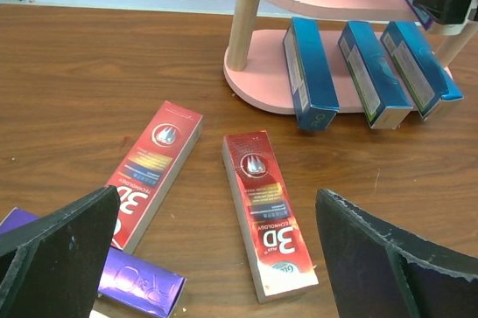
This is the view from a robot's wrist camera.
To bring the blue toothpaste carton at <383, 98> to the horizontal middle of the image, push it to the left.
In order to be centred horizontally, the purple carton at <133, 281> would have to be shifted to the right.
The red carton at <280, 263>, compared to the blue toothpaste carton at <383, 98>, appears on the left side in the image.
toward the blue toothpaste carton at <383, 98>, the camera-relative depth direction for the purple carton at <133, 281>: farther
Vertical direction in the photo, the blue toothpaste carton at <383, 98> to the purple carton at <133, 281>: down.
Vertical direction in the photo, the red carton at <280, 263> to the blue toothpaste carton at <383, 98>: up.
